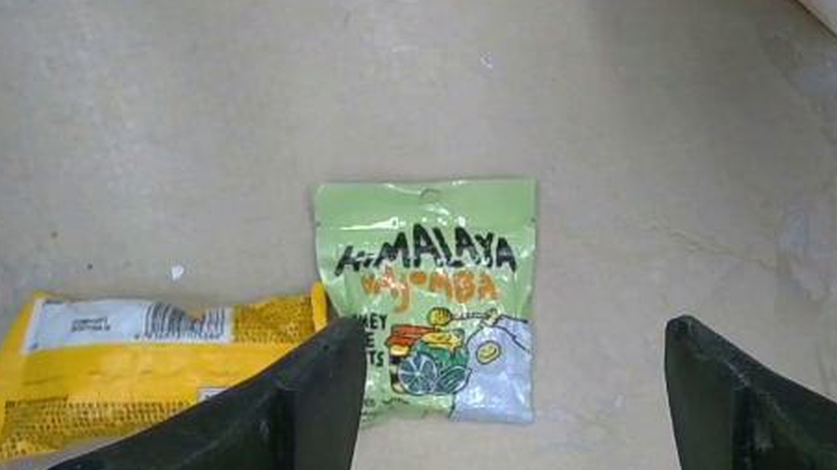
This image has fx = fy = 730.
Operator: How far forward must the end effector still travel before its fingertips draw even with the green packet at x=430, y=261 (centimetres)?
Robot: 10.1
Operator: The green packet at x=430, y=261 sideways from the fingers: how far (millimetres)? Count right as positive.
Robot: -35
